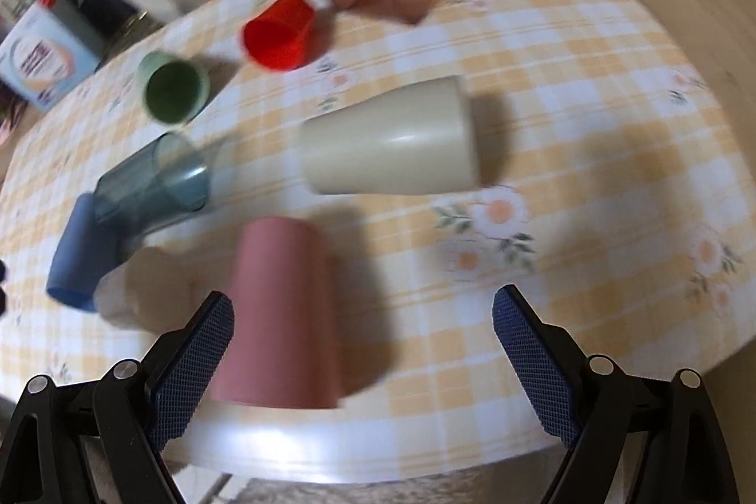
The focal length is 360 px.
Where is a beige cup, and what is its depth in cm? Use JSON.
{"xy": [408, 138], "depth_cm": 18.9}
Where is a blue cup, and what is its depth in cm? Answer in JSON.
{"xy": [87, 252], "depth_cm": 24.3}
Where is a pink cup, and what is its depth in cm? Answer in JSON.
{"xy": [281, 361], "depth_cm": 15.8}
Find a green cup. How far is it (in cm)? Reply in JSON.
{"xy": [173, 84], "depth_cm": 34.5}
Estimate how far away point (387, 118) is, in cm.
19.5
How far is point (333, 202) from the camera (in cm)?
25.6
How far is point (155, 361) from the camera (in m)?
0.073
